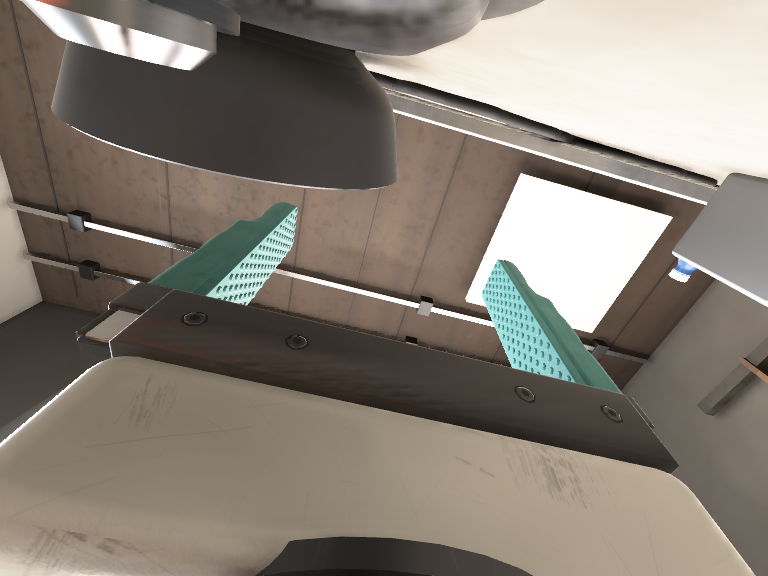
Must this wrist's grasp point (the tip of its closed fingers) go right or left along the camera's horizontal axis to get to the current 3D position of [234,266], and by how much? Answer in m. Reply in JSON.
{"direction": "left", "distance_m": 0.054}

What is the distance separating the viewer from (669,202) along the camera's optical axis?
5.822ft

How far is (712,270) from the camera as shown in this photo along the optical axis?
38.5cm

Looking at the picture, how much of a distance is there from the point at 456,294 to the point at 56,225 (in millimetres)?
2465

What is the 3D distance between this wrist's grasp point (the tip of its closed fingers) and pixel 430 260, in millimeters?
1841

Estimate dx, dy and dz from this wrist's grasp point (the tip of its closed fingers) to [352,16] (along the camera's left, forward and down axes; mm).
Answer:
(10, -138, -18)

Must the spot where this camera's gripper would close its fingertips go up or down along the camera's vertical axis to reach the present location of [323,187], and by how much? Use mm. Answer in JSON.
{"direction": "up", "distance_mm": 52}

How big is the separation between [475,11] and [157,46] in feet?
0.165

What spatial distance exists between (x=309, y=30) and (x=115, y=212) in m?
2.471

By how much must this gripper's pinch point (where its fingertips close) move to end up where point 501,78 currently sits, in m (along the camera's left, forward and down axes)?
(-0.073, 0.037, -0.120)

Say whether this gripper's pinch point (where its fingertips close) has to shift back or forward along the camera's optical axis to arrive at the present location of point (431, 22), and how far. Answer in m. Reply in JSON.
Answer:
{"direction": "back", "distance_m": 0.139}

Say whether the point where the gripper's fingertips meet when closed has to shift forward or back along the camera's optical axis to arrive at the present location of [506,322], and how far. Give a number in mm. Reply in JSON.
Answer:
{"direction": "back", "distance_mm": 31}

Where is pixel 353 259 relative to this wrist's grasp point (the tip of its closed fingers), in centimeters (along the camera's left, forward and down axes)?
(19.1, 183.5, -15.3)

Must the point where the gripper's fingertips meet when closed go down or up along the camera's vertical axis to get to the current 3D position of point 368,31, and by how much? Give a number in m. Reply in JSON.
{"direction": "up", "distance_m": 0.022}

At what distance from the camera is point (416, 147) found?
170.1 centimetres

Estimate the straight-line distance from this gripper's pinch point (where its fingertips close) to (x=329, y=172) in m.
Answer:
0.093

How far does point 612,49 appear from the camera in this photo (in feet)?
0.346

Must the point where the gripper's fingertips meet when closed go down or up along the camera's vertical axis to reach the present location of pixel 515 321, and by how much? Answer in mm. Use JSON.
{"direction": "down", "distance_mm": 34}

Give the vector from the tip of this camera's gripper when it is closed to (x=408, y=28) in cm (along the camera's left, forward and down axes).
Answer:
(0.2, -13.7, -1.7)

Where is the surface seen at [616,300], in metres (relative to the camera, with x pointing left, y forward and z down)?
(-1.448, 2.072, 0.078)
